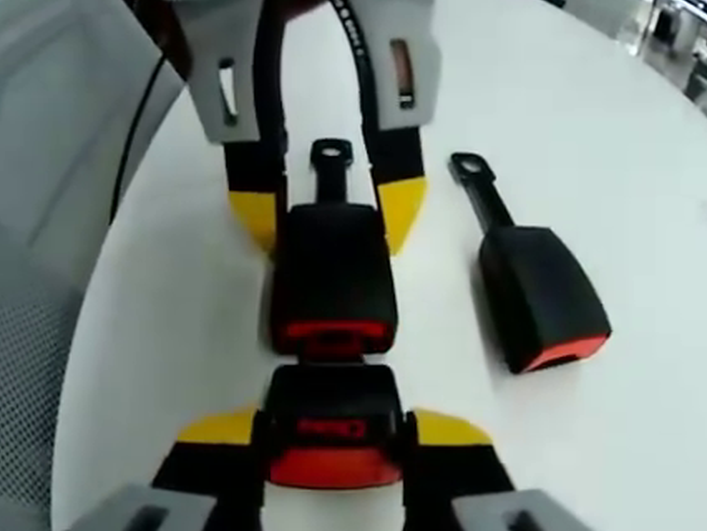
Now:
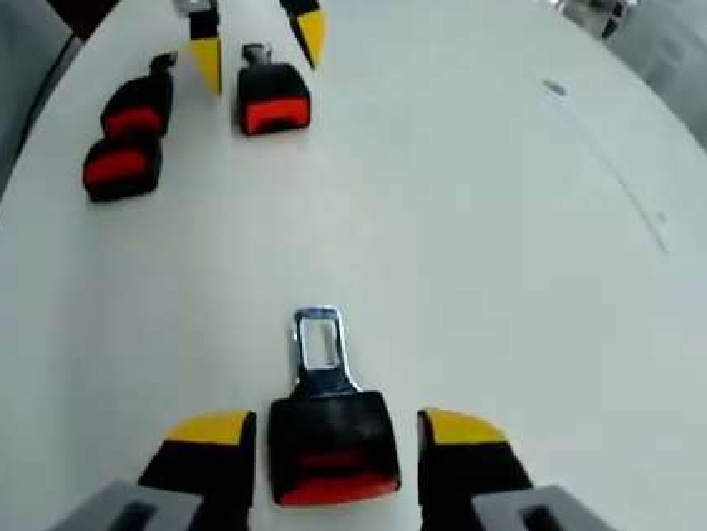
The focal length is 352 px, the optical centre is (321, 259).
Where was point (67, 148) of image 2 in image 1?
[177, 310]
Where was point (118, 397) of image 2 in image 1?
out of view
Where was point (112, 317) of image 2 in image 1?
out of view
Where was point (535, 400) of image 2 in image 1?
out of view
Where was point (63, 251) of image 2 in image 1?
out of view
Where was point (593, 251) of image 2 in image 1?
out of view
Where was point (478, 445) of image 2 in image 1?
on the gripper
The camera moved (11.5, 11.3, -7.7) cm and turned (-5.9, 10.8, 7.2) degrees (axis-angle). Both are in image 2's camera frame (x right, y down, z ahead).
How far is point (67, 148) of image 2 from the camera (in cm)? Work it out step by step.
In image 1: (177, 310)
Lens distortion: too large to triangulate
Depth by eye ≈ 22.8 cm
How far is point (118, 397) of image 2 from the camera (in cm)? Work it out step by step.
In image 1: out of view, so can't triangulate
Depth by eye ≈ 14.1 cm
